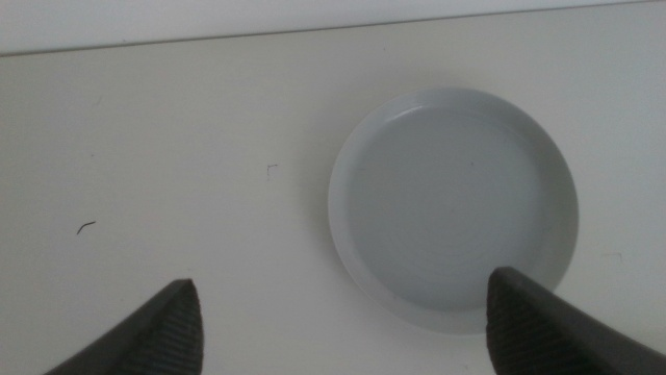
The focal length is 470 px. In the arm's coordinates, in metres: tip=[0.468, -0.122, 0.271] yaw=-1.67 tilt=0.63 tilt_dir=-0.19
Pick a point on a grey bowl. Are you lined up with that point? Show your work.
Grey bowl: pixel (455, 206)
Going straight down, the gripper lands at: (323, 313)
Gap right in the picture ≈ 0.107 m
Gap up in the picture ≈ 0.080 m
Picture right, in the arm's axes = (cos(yaw), sin(yaw)) = (cos(-1.67), sin(-1.67)) = (-0.099, -0.995)
Picture up, in the arm's axes = (-sin(yaw), cos(yaw)) = (0.995, -0.099)
Move = gap right × picture right + gap up × picture up = 0.107 × (-0.099, -0.995) + 0.080 × (0.995, -0.099) = (0.069, -0.114) m
New position = tip + move = (0.468, -0.122) + (0.069, -0.114) = (0.537, -0.236) m
Distance to move = √(0.069² + (-0.114)²) = 0.133 m
Lined up (within 0.02 m)? 0.133 ≥ 0.02, so no
